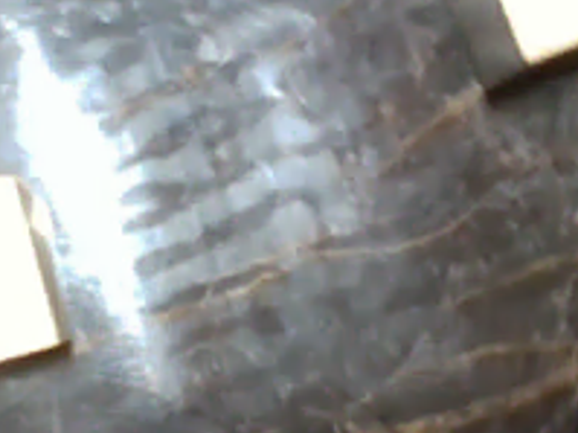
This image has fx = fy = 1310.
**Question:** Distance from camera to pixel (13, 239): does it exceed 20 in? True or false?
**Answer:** False

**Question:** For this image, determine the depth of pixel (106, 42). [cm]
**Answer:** Depth: 25 cm.

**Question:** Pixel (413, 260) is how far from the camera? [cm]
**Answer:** It's roughly 25 cm from the lens.

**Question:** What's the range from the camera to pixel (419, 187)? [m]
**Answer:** Roughly 0.25 m.

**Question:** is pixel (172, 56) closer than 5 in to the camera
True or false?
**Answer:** False

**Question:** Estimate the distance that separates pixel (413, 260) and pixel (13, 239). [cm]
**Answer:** Estimated: 8 cm.

